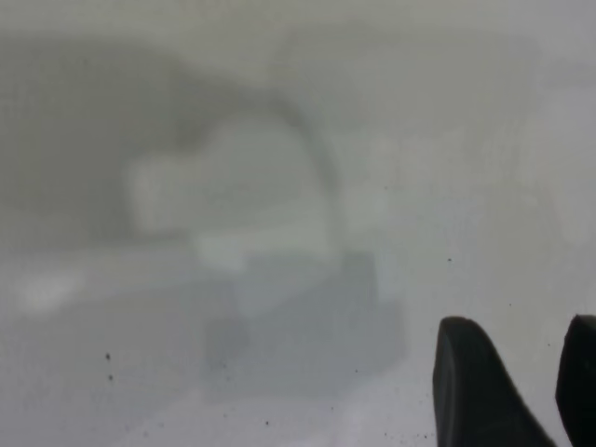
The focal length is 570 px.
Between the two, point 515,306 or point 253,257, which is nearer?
point 253,257

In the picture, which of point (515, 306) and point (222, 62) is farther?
point (515, 306)

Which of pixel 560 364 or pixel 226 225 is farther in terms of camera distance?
pixel 226 225

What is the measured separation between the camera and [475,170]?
19.3 centimetres

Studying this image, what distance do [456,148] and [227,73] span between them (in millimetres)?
82

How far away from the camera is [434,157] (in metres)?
0.184

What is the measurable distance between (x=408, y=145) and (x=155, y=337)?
0.094 meters

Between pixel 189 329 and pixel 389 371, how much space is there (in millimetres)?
72

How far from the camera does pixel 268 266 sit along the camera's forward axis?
163 mm

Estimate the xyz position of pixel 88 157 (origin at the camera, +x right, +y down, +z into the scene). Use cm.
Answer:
(-5.1, -1.7, 13.7)

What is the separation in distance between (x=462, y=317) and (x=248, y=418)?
3.27 inches

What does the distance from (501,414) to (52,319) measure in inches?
4.09

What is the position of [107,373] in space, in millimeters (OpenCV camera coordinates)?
(-50, 37, 147)

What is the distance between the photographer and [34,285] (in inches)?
5.34

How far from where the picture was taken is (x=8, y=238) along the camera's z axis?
0.132 m

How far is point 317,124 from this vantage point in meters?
0.163

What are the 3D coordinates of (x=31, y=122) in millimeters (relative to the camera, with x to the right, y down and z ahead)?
(-62, -24, 130)

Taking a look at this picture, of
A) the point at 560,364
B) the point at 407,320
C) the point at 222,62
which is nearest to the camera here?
the point at 560,364

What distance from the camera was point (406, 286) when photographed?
187 millimetres

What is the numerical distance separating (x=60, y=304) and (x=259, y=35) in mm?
84

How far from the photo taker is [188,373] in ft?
0.515

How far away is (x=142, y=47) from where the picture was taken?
0.138 metres

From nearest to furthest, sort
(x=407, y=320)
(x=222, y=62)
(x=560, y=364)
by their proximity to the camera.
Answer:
1. (x=560, y=364)
2. (x=222, y=62)
3. (x=407, y=320)
